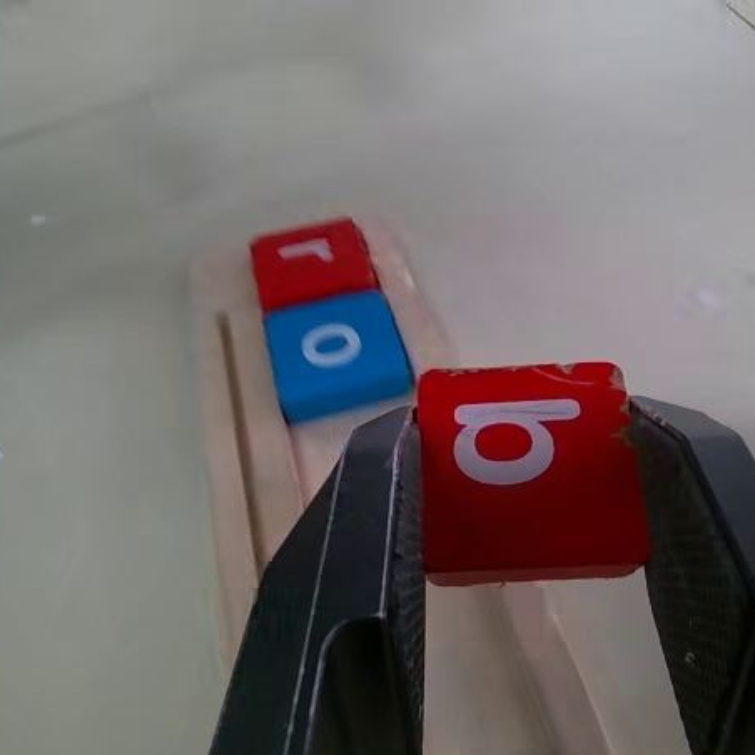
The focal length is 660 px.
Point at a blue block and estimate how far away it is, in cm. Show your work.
Pixel: (338, 358)
Opposite edges: (274, 370), (400, 338)
Size in pixels = √((400 − 274)² + (370 − 338)²) = 130 px
Real size ≈ 3.2 cm
Distance = focal length × real size ÷ size in pixels = 660 × 3.2 ÷ 130 = 16.2 cm
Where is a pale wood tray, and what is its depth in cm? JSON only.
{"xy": [513, 722], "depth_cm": 11.7}
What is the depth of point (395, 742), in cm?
6.6
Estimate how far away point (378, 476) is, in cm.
7.8
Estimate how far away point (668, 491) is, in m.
0.079
